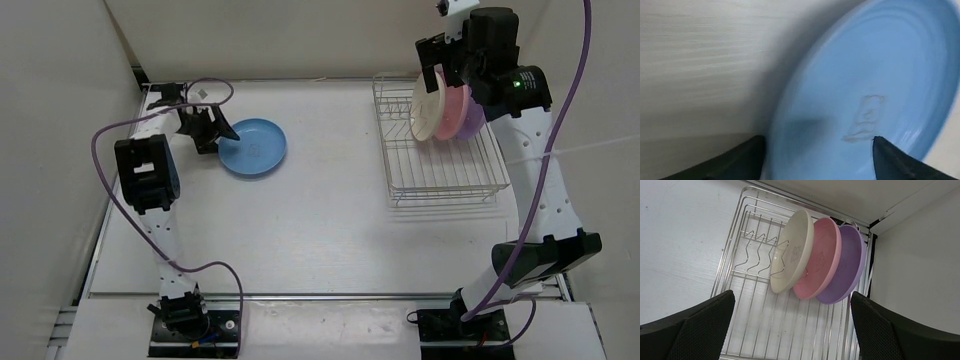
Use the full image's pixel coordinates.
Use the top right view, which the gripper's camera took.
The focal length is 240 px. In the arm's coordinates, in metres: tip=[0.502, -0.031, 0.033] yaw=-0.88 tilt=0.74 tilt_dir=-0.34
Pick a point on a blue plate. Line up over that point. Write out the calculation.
Blue plate: at (880, 99)
Spot straight below the gripper: (801, 128)
Offset right in the image ≈ 0.078 m
Offset up in the image ≈ -0.003 m
Image right, in the arm's axes = (cos(yaw), sin(yaw)) = (cos(-0.88), sin(-0.88)) = (0.637, -0.771)
Image up, in the arm's axes = (-sin(yaw), cos(yaw)) = (0.771, 0.637)
Move = offset right × image right + offset up × image up = 0.078 × (0.637, -0.771) + (-0.003) × (0.771, 0.637) = (0.047, -0.062) m
Goal = tip + move = (0.502, -0.031) + (0.047, -0.062) = (0.549, -0.093) m
Distance to move = √(0.047² + (-0.062)²) = 0.078 m
Lined up before moving (within 0.02 m)? 0.078 ≥ 0.02, so no
